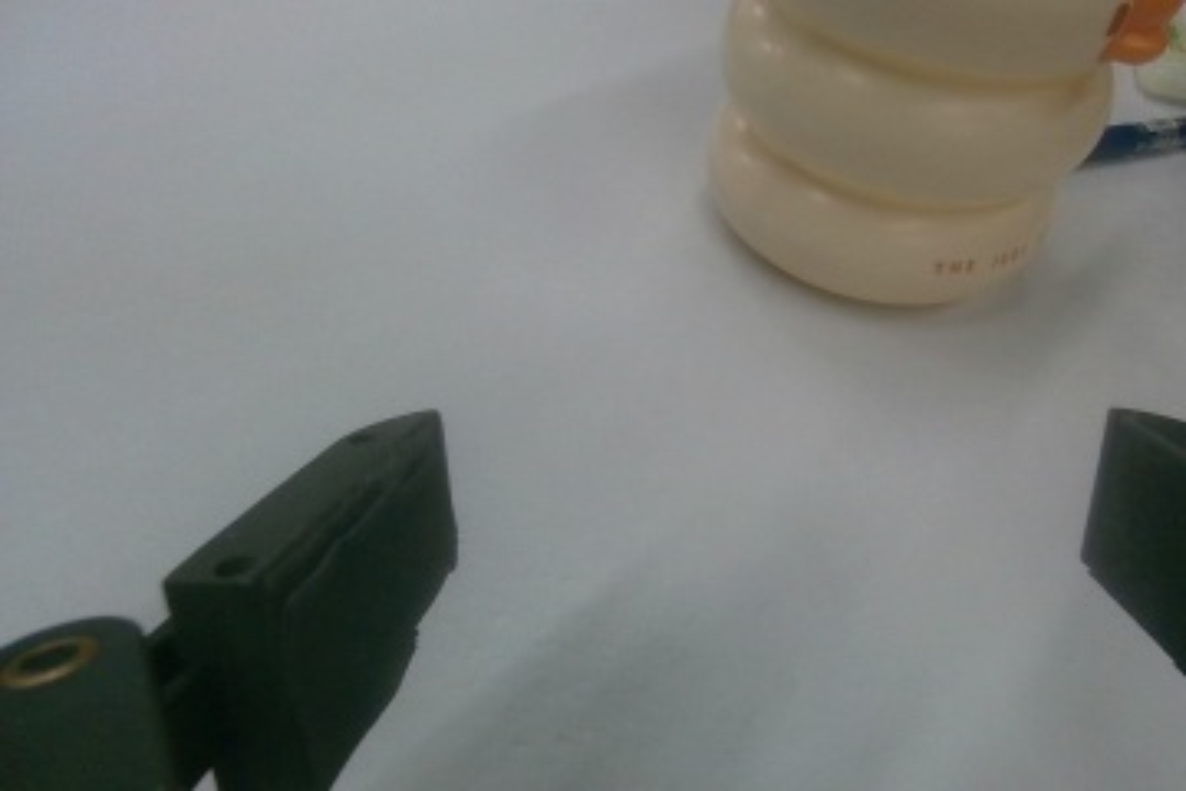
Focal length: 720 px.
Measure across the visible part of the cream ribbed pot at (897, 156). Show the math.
True span ≈ 9.6 cm
Opposite edges: (713, 153), (1088, 153)
Span in pixels = 1088 - 713 = 375 px
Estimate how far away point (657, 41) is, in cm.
30.0
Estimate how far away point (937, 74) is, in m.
0.152
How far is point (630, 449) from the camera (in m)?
0.164
